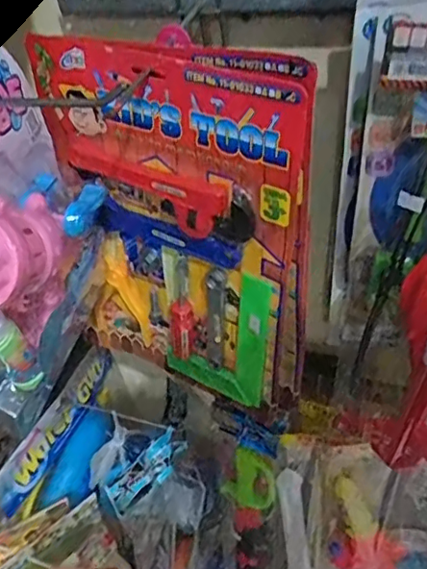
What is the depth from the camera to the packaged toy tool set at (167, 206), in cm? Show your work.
Opposite edges: (179, 35), (179, 373)
Actual size across the view ≈ 31.9 cm
Size in the image = 373 - 35 = 338 px
Focal length ≈ 580 px
Depth = focal length · actual size / size in the image = 580 · 31.9 / 338 = 54.7 cm
